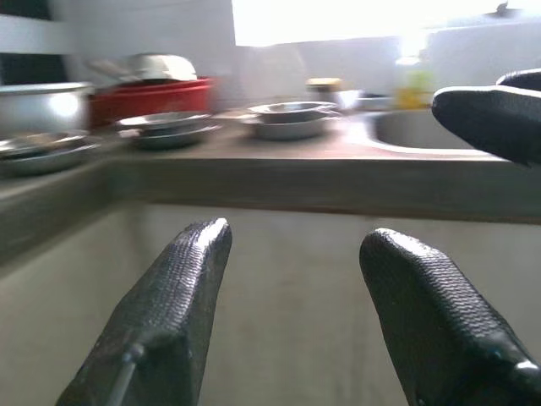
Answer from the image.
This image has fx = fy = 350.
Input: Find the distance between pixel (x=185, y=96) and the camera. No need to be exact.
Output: 86 centimeters
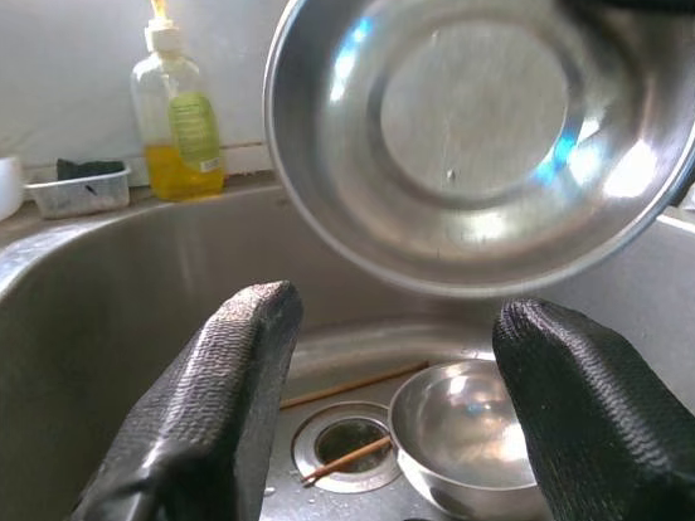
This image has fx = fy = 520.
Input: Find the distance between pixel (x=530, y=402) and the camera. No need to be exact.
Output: 9 centimeters
